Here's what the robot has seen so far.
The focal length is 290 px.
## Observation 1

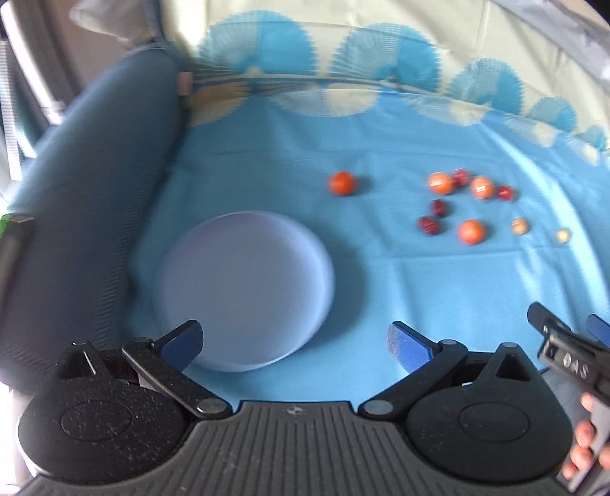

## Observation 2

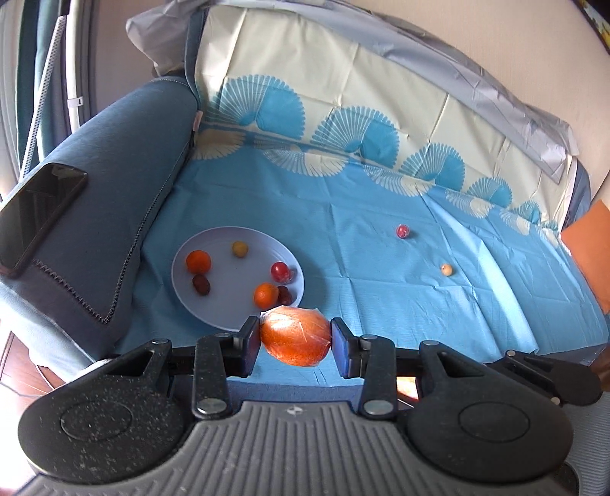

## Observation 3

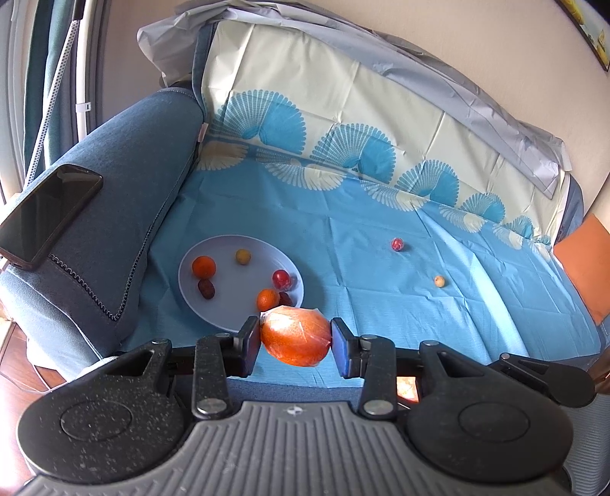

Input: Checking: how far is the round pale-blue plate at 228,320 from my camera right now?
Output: About 38.9 centimetres
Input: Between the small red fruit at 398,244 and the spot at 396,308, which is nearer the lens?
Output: The spot at 396,308
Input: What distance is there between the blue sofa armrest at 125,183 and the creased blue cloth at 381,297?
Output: About 48.0 centimetres
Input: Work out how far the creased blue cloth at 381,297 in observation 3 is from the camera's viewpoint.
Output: About 52.4 centimetres
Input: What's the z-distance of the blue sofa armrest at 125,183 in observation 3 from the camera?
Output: About 34.2 centimetres
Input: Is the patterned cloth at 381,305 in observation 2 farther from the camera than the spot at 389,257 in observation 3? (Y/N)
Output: N
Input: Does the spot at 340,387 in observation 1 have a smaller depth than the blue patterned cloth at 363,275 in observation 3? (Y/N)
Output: Y
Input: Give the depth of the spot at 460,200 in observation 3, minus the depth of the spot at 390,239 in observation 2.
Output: 30.6 centimetres
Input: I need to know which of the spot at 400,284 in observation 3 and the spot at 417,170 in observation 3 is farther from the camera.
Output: The spot at 417,170 in observation 3
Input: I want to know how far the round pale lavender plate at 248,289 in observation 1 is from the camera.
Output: About 33.2 centimetres
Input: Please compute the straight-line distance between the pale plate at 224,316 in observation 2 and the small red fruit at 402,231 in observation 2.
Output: About 43.8 centimetres
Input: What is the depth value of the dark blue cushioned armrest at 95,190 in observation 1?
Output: About 27.7 centimetres
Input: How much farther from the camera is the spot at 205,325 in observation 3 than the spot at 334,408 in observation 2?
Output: 30.3 centimetres
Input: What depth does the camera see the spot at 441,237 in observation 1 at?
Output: About 37.4 centimetres
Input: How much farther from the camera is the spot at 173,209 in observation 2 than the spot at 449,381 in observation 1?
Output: 42.7 centimetres
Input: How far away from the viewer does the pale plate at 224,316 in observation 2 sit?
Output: About 37.1 centimetres
